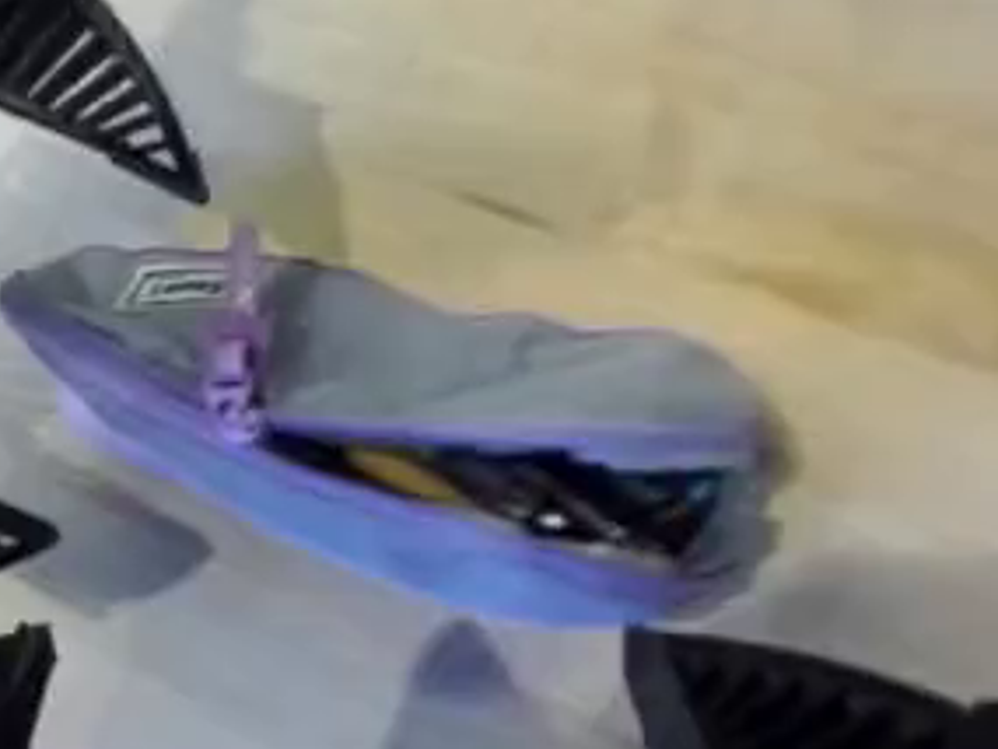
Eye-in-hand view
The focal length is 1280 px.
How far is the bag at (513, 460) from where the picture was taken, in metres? Depth: 0.314 metres.
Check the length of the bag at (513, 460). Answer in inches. It's 8.3 inches long.
